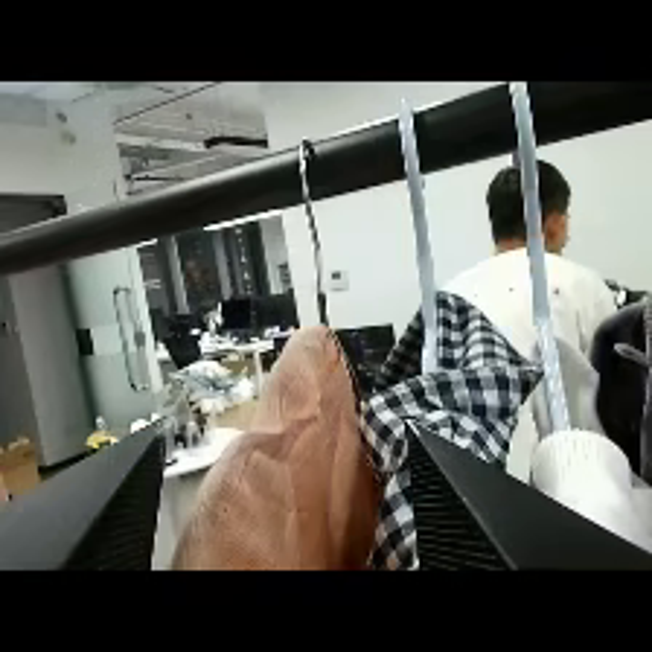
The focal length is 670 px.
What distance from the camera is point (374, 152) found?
31.4cm

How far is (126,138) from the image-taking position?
16.201 feet

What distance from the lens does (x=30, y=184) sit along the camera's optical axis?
4565 mm

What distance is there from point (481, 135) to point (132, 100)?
506.6 cm

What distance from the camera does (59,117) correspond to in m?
4.671

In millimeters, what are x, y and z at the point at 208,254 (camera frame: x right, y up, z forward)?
(-508, 727, 4544)

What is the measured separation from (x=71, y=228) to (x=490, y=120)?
254 mm

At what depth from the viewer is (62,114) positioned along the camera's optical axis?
15.370ft

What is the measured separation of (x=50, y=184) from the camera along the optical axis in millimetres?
4635

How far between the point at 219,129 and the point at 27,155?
138.3 centimetres

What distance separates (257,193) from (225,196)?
0.065 ft

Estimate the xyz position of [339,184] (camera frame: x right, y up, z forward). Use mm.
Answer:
(28, 86, 327)

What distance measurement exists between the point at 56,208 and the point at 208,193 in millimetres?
4702

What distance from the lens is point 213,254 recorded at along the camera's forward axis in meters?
4.551

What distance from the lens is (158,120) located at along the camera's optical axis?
494.2 cm

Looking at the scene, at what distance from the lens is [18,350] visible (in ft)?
15.286

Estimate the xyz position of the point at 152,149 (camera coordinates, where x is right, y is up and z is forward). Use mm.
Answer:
(-976, 1589, 5017)

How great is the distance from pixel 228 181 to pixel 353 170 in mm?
69
